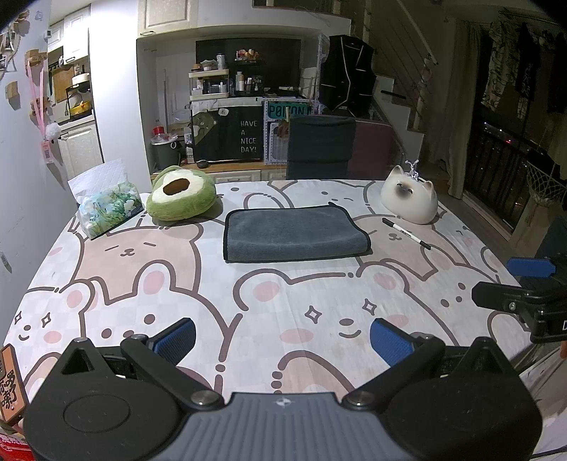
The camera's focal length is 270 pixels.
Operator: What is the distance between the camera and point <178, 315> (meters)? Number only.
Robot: 0.399
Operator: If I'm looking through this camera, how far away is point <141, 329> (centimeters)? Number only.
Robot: 37.0
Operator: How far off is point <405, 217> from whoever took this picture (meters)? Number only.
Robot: 0.655
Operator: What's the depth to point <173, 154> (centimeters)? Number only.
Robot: 205.0
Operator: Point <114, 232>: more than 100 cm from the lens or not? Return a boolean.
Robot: False
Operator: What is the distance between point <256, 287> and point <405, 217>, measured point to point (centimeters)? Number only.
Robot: 45.5
